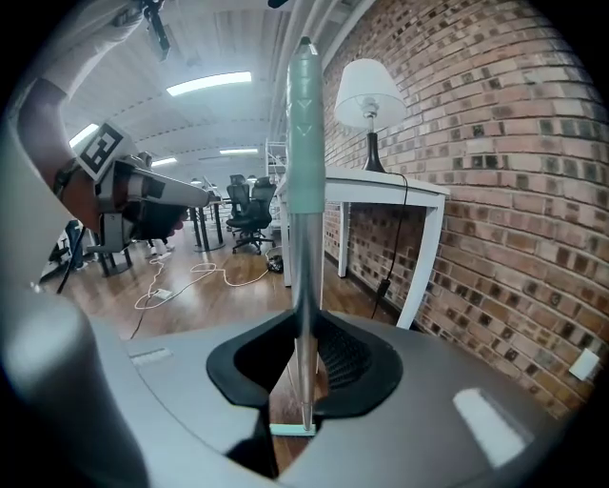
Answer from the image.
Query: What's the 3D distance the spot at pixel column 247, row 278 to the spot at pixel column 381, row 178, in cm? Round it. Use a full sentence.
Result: distance from the spot at pixel column 247, row 278 to the spot at pixel column 381, row 178 is roughly 130 cm
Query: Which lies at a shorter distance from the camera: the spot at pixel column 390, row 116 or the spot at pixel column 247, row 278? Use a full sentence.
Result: Of the spot at pixel column 390, row 116 and the spot at pixel column 247, row 278, the shallower in depth is the spot at pixel column 390, row 116.
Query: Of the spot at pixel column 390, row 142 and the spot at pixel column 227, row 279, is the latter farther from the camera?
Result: Yes.
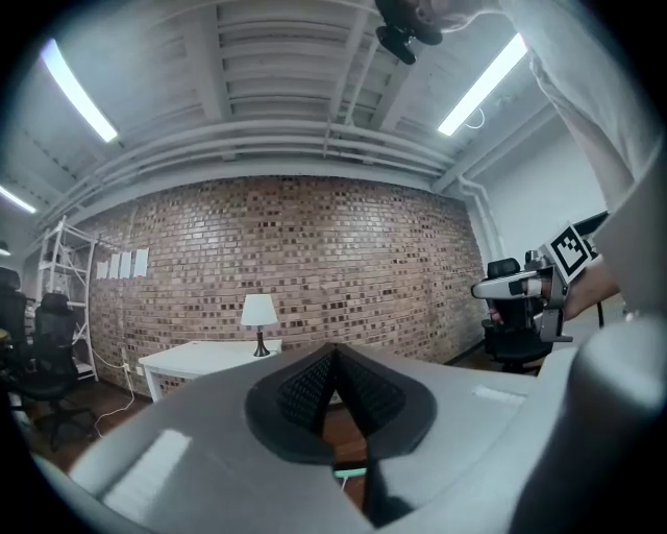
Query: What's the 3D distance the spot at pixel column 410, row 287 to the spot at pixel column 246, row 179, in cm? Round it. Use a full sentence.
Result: distance from the spot at pixel column 410, row 287 to the spot at pixel column 246, row 179 is roughly 208 cm
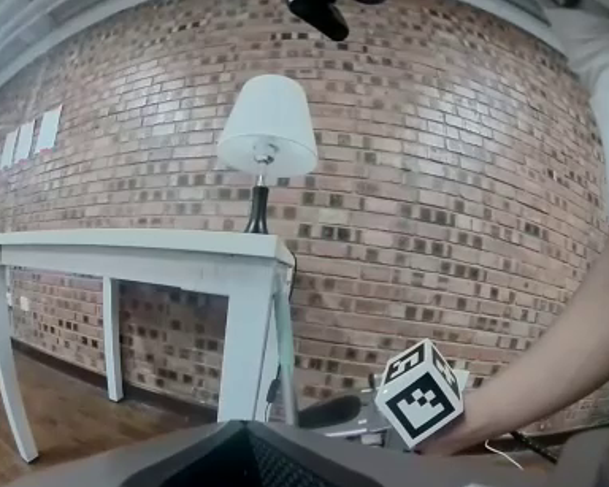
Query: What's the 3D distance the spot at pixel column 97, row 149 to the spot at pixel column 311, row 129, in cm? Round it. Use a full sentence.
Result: distance from the spot at pixel column 97, row 149 to the spot at pixel column 311, row 129 is roughly 111 cm
